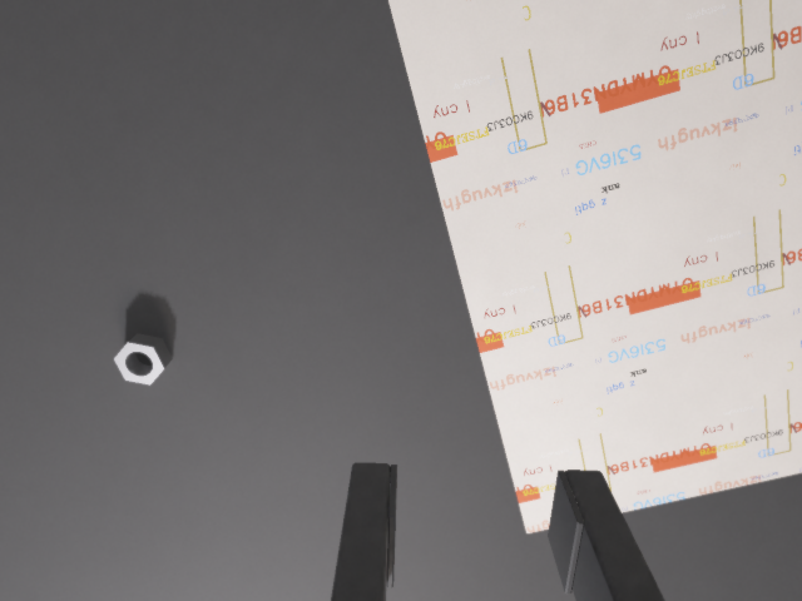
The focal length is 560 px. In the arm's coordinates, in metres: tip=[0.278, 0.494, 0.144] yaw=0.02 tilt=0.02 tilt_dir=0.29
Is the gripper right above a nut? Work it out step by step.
Nut: at (137, 367)
Where the gripper would land: (444, 341)
Error right in the picture ≈ -0.140 m
Error up in the picture ≈ -0.014 m
Picture right, in the arm's axes = (cos(yaw), sin(yaw)) = (cos(0.02), sin(0.02)) = (1.000, 0.020)
Picture up, in the arm's axes = (-sin(yaw), cos(yaw)) = (-0.020, 1.000)
Move = error right · picture right + error up · picture up = -0.140 · (1.000, 0.020) + (-0.014) · (-0.020, 1.000) = (-0.140, -0.017) m
New position = tip + move = (0.278, 0.494) + (-0.140, -0.017) = (0.138, 0.477) m
Length of the move = √((-0.140)² + (-0.017)²) = 0.141 m
Lined up (within 0.02 m)? 0.141 ≥ 0.02, so no
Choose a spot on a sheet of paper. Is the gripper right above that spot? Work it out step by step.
Sheet of paper: at (624, 232)
Where the gripper would land: (444, 341)
Error right in the picture ≈ 0.074 m
Error up in the picture ≈ 0.053 m
Picture right, in the arm's axes = (cos(yaw), sin(yaw)) = (cos(0.02), sin(0.02)) = (1.000, 0.020)
Picture up, in the arm's axes = (-sin(yaw), cos(yaw)) = (-0.020, 1.000)
Move = error right · picture right + error up · picture up = 0.074 · (1.000, 0.020) + 0.053 · (-0.020, 1.000) = (0.073, 0.054) m
New position = tip + move = (0.278, 0.494) + (0.073, 0.054) = (0.351, 0.548) m
Length of the move = √(0.073² + 0.054²) = 0.091 m
Lined up (within 0.02 m)? 0.091 ≥ 0.02, so no
